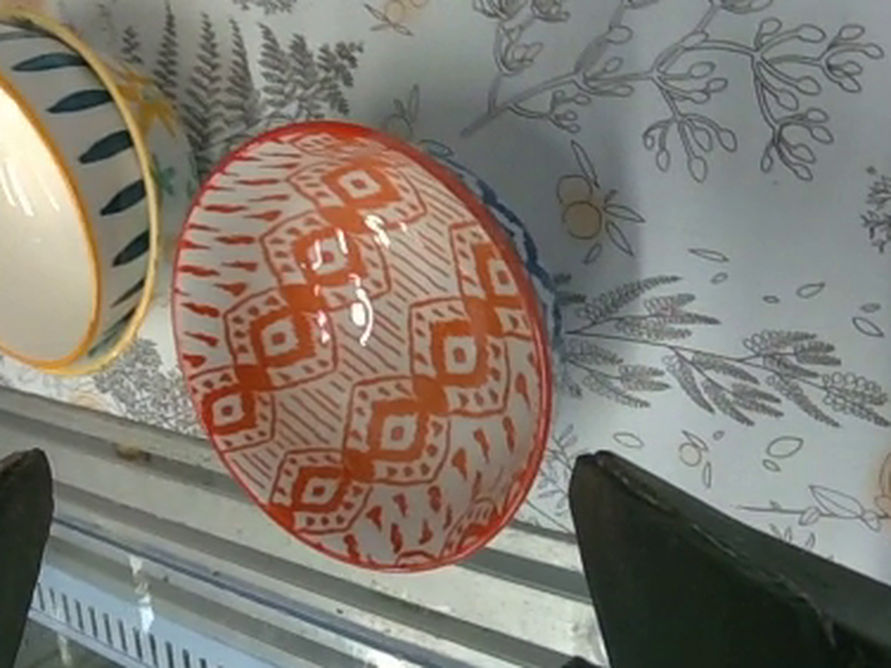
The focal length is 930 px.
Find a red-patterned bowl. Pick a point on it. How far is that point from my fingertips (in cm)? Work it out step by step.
Where the fingertips would meet: at (309, 425), depth ~ 14.9 cm
Red-patterned bowl: at (361, 328), depth ~ 28.5 cm
Ahead = object depth - fingertip depth = 28.5 - 14.9 = 13.6 cm
Right of the fingertips ~ 1.5 cm
Down from the fingertips ~ -1.3 cm
Total distance = sqrt(ahead**2 + right**2 + down**2) = sqrt(13.6**2 + 1.5**2 + (-1.3)**2) = 13.7 cm
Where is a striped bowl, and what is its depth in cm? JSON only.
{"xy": [8, 155], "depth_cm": 32.2}
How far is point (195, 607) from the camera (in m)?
0.395
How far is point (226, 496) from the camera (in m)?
0.366
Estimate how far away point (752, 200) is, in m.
0.217
